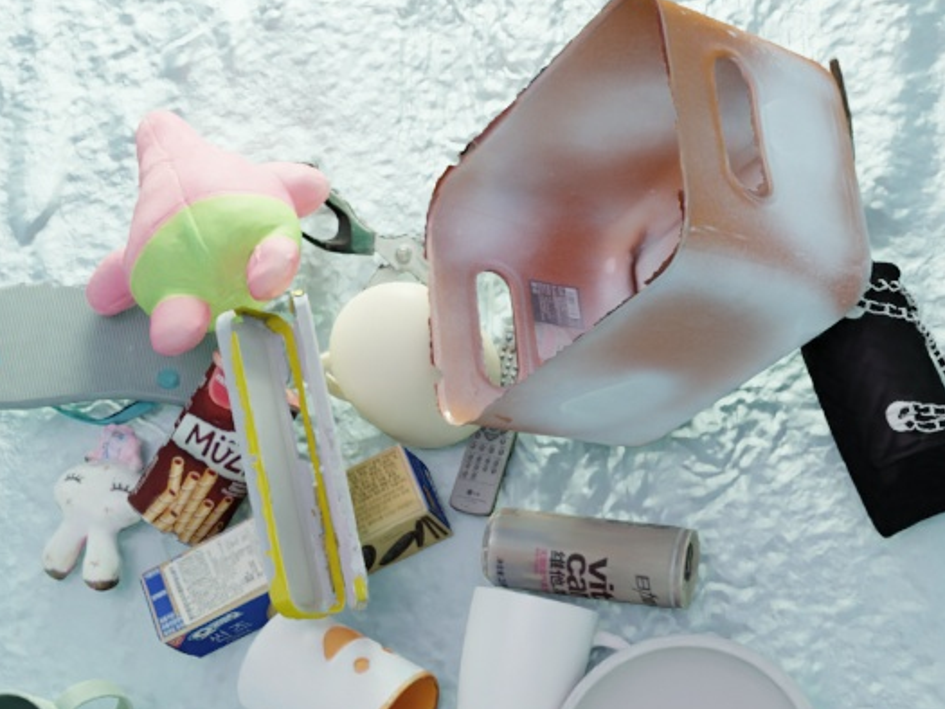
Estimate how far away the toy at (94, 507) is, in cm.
117.5
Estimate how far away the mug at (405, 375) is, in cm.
110.8
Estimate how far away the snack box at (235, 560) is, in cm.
112.2
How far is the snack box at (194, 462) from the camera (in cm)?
113.3
